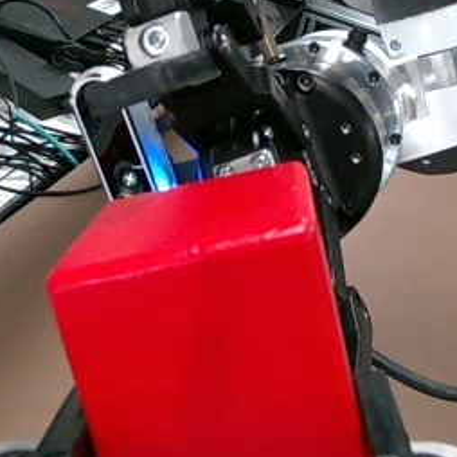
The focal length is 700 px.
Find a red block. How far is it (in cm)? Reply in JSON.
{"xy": [195, 310], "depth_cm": 12.3}
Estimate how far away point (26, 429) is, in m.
0.551
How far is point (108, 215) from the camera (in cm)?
15.6
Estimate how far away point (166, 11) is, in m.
0.241
